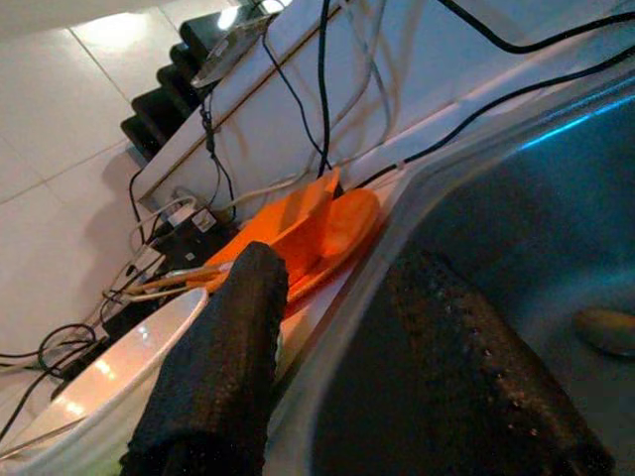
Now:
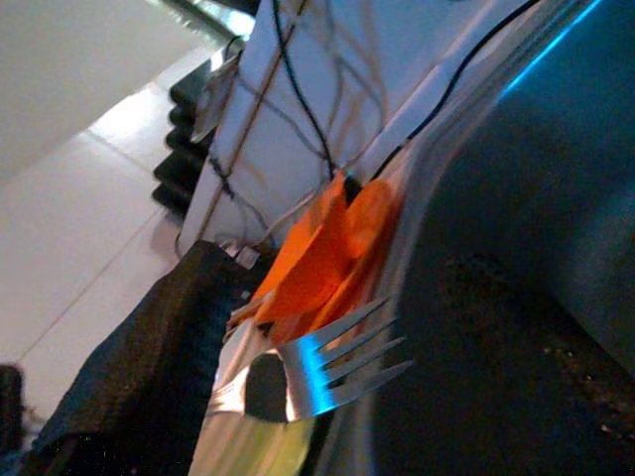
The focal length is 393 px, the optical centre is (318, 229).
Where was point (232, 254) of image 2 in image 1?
[189, 213]
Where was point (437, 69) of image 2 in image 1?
[453, 107]
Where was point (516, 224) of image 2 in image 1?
[483, 275]
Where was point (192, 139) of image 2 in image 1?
[193, 82]
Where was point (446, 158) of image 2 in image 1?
[442, 192]
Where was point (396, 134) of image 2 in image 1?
[394, 152]
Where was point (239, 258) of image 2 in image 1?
[195, 218]
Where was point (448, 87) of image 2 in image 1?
[460, 127]
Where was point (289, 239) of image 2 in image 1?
[257, 218]
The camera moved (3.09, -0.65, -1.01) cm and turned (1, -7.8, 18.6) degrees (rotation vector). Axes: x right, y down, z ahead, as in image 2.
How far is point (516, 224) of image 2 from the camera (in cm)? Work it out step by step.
In image 1: (483, 275)
Lens distortion: small
With the camera's turn undone = (483, 275) rotated by (-1, 7.8, -18.6) degrees = (557, 217)
Shift in x = 557 - 516 = 41 px
Pixels from centre = 557 - 318 = 239 px
Depth = (focal length * move right - pixels from centre * move ahead) / shift = (393 * 3.09 - 239 * (-1.01)) / 41 = (1214.37 - (-241.39)) / 41 = 1455.76 / 41 = 35.5 cm
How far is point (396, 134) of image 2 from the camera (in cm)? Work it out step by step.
In image 1: (394, 152)
Lens distortion: small
With the camera's turn undone = (394, 152) rotated by (-1, 7.8, -18.6) degrees = (421, 127)
Shift in x = 421 - 396 = 25 px
Pixels from centre = 421 - 318 = 103 px
Depth = (focal length * move right - pixels from centre * move ahead) / shift = (393 * 3.09 - 103 * (-1.01)) / 25 = (1214.37 - (-104.03)) / 25 = 1318.4 / 25 = 52.7 cm
